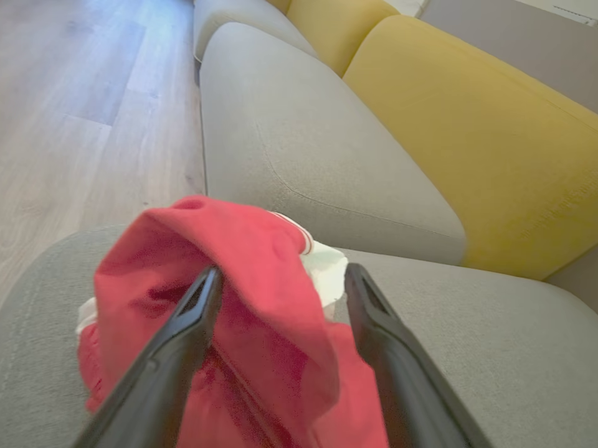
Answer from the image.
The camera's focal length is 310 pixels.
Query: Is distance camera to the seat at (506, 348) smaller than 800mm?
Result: Yes
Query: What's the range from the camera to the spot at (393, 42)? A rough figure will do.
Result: ~1222mm
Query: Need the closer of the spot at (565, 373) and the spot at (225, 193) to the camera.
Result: The spot at (565, 373)
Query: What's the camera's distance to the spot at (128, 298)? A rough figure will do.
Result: ~121mm
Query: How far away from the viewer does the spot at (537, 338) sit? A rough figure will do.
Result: ~481mm
